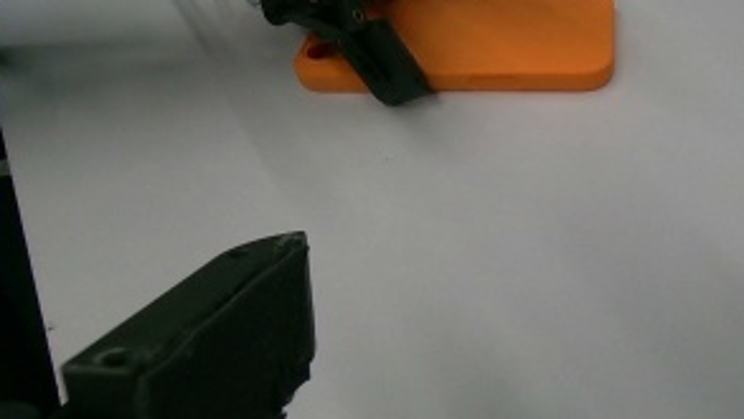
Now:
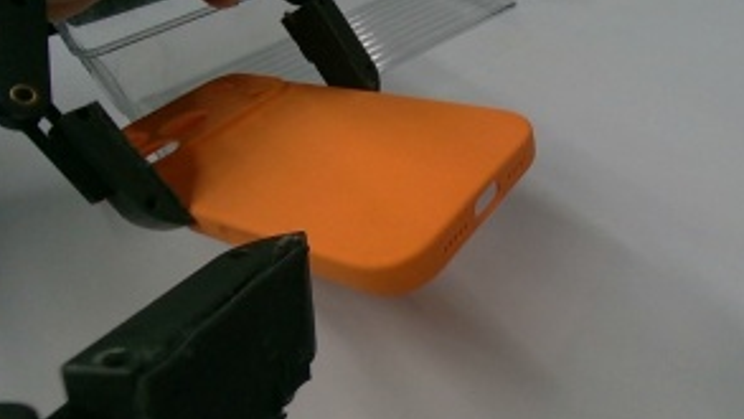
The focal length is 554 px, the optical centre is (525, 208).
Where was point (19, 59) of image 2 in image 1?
moved
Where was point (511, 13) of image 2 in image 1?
out of view
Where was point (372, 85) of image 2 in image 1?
moved
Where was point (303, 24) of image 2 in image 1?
moved
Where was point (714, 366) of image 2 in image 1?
out of view
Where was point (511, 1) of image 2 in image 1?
out of view
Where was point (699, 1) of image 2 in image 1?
out of view
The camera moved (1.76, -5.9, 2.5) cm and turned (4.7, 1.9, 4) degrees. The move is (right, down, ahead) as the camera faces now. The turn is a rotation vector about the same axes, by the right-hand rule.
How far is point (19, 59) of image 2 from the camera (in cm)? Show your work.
Match in image 1: it moved, so can't triangulate
Depth ≈ 13.7 cm
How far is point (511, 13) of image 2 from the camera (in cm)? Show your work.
Match in image 1: out of view, so can't triangulate
Depth ≈ 38.8 cm
